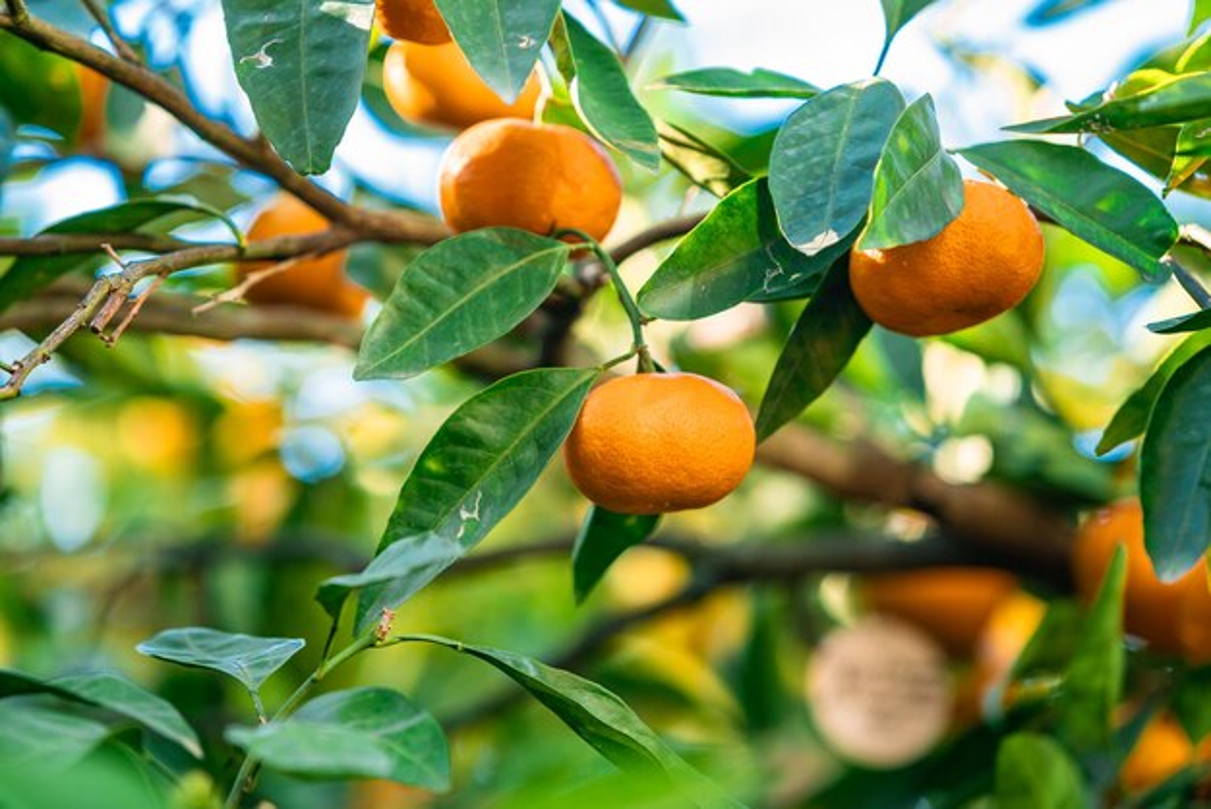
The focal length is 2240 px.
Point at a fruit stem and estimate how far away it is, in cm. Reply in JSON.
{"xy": [621, 295], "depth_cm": 68.2}
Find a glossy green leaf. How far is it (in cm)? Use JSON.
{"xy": [465, 484], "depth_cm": 65.8}
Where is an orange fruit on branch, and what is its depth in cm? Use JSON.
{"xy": [954, 268], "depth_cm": 66.2}
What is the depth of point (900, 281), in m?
0.666
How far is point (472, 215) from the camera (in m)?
0.729
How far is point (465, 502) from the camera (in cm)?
65.6
